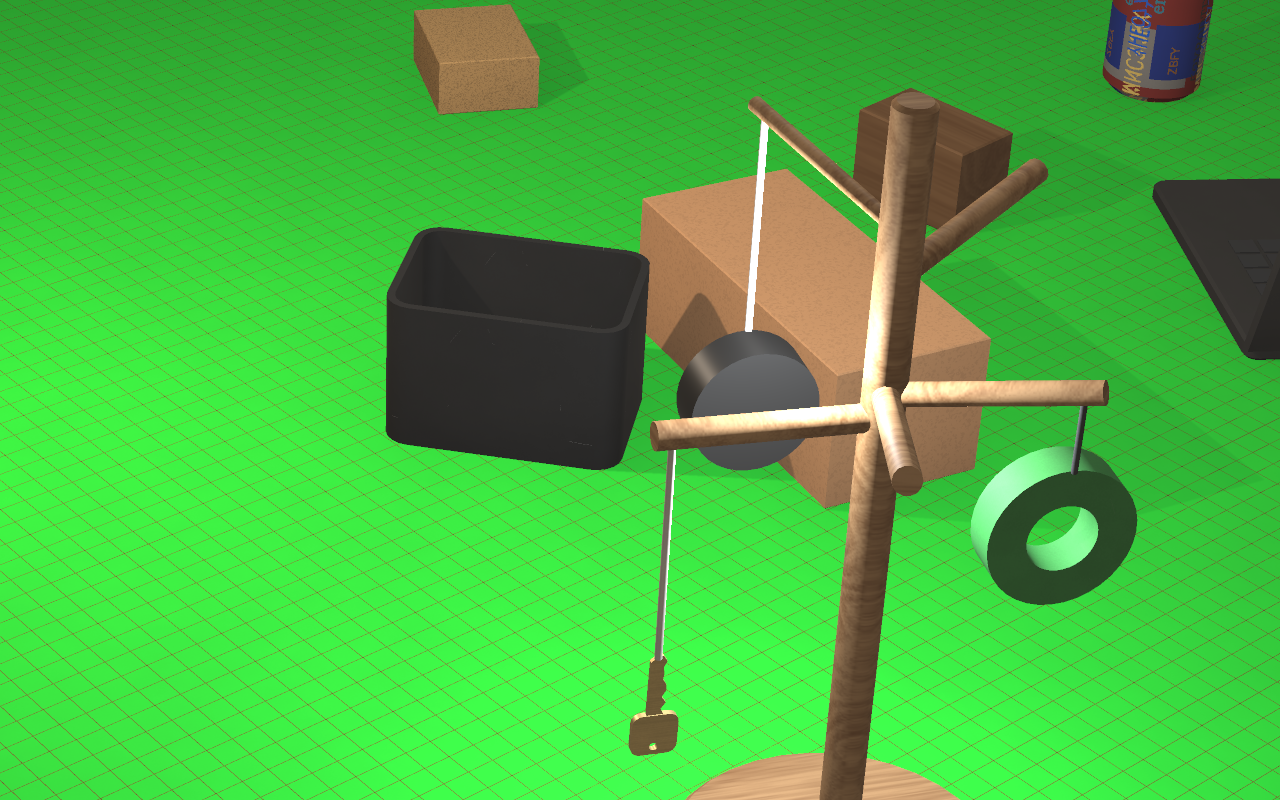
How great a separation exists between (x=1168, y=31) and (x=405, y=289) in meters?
0.662

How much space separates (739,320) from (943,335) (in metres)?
0.119

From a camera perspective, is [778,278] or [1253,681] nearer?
[1253,681]

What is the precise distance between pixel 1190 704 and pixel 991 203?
1.215ft

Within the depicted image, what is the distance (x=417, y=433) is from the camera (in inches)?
66.45

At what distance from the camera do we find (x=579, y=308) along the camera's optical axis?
5.692ft

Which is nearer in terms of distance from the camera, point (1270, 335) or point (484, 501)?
point (484, 501)

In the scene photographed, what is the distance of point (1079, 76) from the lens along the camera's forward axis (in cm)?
215.1

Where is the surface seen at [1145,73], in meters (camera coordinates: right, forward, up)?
(0.351, 2.104, 0.226)

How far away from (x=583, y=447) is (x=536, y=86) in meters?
0.451

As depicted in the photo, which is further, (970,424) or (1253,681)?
(970,424)

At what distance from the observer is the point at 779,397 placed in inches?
52.32

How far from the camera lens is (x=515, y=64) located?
6.699ft

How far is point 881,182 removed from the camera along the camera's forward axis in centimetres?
196.2

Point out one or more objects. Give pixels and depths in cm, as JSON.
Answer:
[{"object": "bin", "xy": [516, 361], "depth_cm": 165.3}, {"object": "key", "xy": [654, 718], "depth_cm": 131.3}]

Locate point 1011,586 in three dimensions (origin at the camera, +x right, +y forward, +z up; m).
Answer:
(0.155, 1.268, -0.078)

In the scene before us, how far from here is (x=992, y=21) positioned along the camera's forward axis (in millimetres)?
2224

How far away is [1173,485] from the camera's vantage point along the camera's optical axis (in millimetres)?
1697
